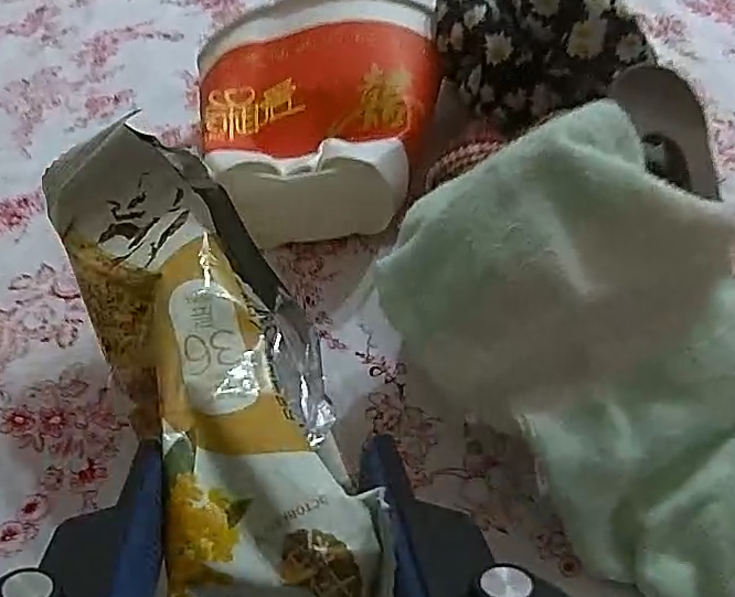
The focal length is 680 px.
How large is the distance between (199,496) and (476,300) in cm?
6.3

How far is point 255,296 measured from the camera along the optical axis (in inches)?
5.26

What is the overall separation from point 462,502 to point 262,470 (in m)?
0.059

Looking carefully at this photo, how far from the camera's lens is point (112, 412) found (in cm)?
16.8

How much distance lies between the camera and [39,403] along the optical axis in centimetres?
17.1

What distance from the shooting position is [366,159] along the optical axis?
0.561 feet

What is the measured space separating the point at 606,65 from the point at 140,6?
263 mm

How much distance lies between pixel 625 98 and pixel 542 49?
33 mm

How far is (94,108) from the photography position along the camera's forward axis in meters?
0.266

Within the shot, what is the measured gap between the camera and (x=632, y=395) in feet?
0.417

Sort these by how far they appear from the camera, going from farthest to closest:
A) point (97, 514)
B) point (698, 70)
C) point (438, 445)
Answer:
point (698, 70) > point (438, 445) > point (97, 514)

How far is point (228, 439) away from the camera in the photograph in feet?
0.357

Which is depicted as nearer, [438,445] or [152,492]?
[152,492]

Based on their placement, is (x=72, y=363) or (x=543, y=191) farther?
(x=72, y=363)

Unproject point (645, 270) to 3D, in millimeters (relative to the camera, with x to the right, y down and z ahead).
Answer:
(53, -5, 123)

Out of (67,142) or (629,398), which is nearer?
(629,398)

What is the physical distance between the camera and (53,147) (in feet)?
0.822

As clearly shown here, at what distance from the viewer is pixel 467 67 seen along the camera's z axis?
19.6 centimetres

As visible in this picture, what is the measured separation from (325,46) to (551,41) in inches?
2.71

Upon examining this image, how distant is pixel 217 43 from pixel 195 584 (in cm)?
17.6

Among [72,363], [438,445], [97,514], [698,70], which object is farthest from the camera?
[698,70]

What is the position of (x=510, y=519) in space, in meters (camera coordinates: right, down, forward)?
(0.032, 0.048, 0.143)

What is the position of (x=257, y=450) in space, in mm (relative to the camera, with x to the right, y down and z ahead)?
(-17, 25, 108)
